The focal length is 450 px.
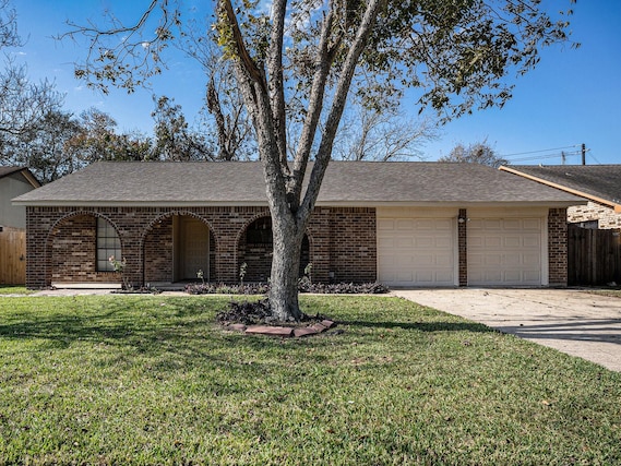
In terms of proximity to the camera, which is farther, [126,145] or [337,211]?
[126,145]

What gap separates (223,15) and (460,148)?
35821 mm

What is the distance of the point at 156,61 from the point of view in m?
7.67

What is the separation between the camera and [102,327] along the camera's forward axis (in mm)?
6392

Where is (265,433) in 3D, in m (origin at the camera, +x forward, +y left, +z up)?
(3.00, 0.30, -1.34)

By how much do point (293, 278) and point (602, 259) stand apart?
12163 mm

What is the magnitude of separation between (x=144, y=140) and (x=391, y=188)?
1804 cm

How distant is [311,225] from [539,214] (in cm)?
666

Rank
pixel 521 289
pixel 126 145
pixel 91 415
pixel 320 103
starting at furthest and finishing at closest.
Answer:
pixel 126 145, pixel 521 289, pixel 320 103, pixel 91 415

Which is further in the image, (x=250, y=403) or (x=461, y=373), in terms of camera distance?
(x=461, y=373)

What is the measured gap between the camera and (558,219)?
13.3m

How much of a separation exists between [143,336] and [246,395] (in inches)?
106

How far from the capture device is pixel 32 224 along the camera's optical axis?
12247mm

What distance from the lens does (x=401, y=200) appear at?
1255 cm

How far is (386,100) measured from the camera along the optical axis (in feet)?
32.0

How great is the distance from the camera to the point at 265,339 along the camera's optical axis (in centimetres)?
570

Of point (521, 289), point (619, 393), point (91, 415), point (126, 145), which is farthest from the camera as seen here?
point (126, 145)

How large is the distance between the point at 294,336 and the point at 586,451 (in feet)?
11.9

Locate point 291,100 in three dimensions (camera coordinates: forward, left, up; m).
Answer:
(8.89, 0.37, 2.60)

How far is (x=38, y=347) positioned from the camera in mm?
5125

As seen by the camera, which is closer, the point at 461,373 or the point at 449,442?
the point at 449,442

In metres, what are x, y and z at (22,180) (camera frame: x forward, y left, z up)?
(19.47, 12.68, 2.30)

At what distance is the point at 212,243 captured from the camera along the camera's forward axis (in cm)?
1433
